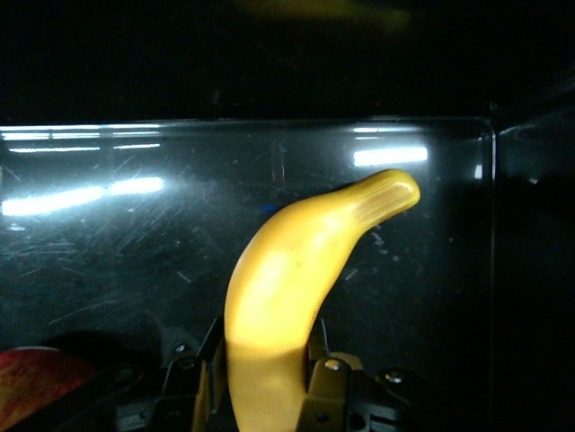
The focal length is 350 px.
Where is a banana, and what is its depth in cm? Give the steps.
Position in the image: (284, 274)
Edge pixels: (232, 406), (352, 185)
Size in the image = √((352 - 232)² + (406 - 185)²) = 251 px
Actual size ≈ 9.8 cm
Distance from the camera = focal length × actual size / size in the image = 350 × 9.8 / 251 = 13.7 cm
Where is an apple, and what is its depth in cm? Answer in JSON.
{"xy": [37, 373], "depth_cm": 12.9}
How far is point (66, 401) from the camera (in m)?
0.097
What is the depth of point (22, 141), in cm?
15.6
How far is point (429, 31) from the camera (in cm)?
9.4
